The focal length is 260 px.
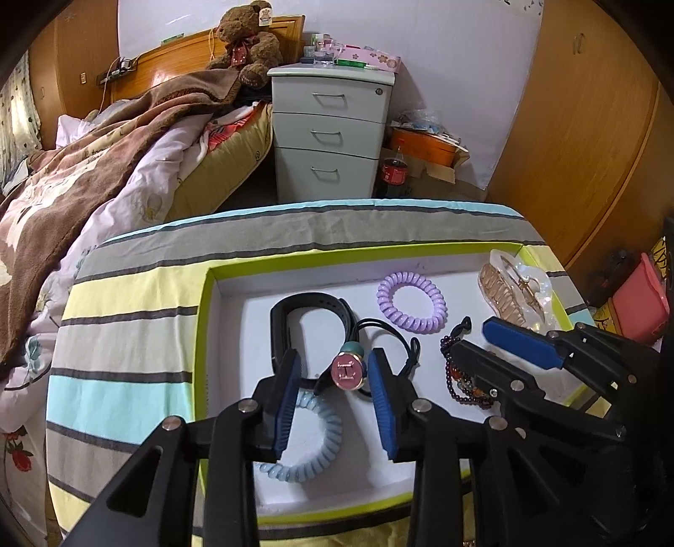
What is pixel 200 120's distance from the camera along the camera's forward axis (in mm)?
566

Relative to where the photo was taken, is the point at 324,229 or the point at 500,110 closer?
the point at 324,229

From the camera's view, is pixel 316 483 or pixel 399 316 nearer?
pixel 316 483

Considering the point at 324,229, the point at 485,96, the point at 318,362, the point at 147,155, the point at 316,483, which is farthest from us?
the point at 485,96

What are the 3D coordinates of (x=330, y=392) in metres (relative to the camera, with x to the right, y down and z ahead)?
(-0.002, 0.061, 0.146)

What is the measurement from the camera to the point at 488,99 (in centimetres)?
80.5

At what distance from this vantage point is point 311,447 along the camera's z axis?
125 mm

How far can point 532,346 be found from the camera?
0.112m

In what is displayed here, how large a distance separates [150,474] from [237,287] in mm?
139

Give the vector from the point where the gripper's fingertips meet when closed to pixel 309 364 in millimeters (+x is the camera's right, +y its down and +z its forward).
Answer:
(-14, 11, 25)

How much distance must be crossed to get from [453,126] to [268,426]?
137.1 cm

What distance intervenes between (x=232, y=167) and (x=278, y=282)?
661mm

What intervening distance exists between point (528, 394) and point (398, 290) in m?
0.125

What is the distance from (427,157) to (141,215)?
3.402ft

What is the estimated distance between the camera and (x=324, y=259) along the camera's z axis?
17.3cm

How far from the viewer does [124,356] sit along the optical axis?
14.2 cm

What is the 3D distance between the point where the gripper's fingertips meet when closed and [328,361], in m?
0.028

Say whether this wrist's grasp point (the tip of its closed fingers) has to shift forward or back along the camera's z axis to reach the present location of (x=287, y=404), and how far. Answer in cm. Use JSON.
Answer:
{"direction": "back", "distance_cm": 4.5}

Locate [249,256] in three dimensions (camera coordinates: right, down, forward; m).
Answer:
(-0.069, -0.027, 0.205)

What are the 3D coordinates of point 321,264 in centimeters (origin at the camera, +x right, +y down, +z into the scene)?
(-0.8, -1.7, 17.5)

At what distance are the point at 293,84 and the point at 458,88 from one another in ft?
2.560

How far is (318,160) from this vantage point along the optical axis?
850mm

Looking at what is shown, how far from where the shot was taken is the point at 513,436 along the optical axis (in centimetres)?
5.5

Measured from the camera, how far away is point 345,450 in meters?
0.126

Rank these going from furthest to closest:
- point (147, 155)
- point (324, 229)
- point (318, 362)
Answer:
point (147, 155) → point (324, 229) → point (318, 362)

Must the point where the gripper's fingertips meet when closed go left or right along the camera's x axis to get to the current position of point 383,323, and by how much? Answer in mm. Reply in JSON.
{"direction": "right", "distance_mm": 33}

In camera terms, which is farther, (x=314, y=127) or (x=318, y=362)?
(x=314, y=127)
